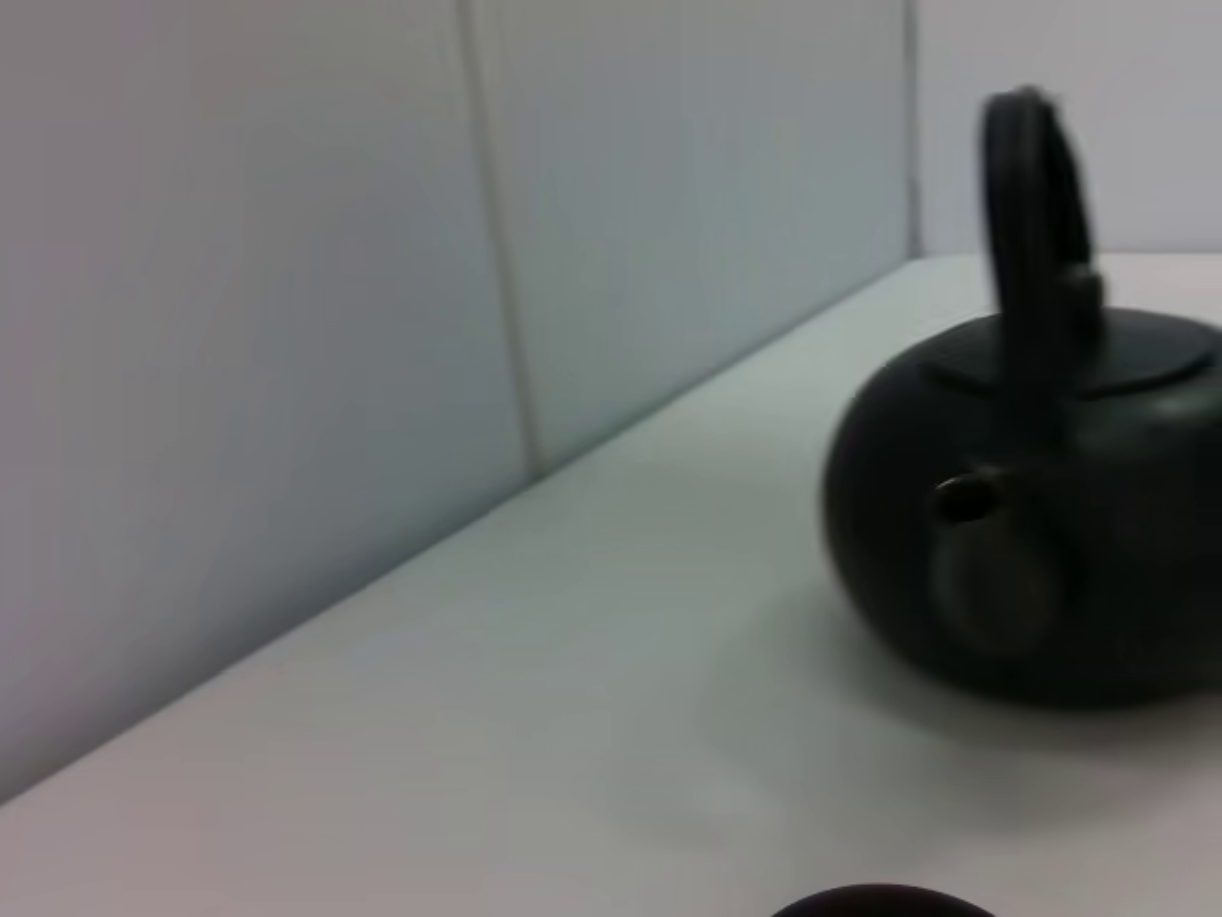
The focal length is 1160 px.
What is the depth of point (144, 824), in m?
0.33
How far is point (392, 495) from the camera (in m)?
0.46
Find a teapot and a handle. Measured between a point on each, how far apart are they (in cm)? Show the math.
Teapot: pixel (1024, 472), depth ≈ 27.8 cm
Handle: pixel (1051, 285), depth ≈ 27.6 cm
Difference across the image ≈ 4.4 cm
Depth difference = 27.8 - 27.6 = 0.2 cm
Total distance = √(difference across the image² + depth difference²) = √(4.4² + 0.2²) = 4.4 cm
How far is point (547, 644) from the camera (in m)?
0.39
